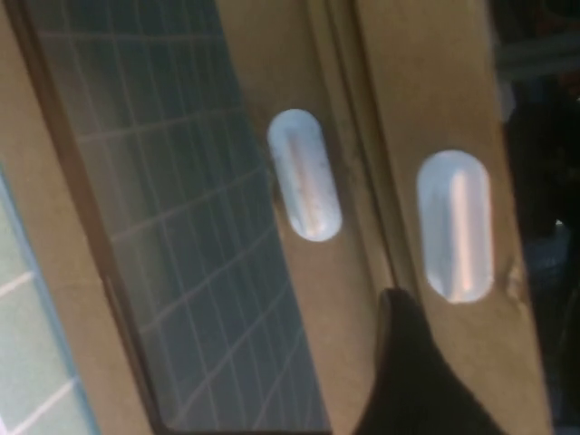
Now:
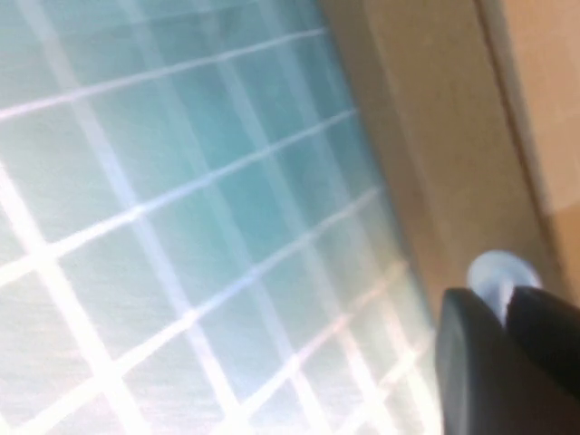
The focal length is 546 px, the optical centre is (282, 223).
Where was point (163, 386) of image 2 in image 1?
out of view
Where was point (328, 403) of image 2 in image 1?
out of view
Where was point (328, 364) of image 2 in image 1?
out of view
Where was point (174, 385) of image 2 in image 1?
out of view
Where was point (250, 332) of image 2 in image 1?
out of view
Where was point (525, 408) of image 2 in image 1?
on the gripper
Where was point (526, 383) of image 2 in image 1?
on the gripper
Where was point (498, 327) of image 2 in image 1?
on the gripper
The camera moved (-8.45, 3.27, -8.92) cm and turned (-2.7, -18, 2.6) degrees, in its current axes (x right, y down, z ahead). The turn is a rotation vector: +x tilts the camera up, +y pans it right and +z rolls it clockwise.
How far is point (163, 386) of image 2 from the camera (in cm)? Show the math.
Match in image 1: out of view, so can't triangulate
Estimated depth ≈ 22.2 cm
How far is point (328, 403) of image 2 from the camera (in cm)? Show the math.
Match in image 1: out of view, so can't triangulate
Estimated depth ≈ 28.1 cm
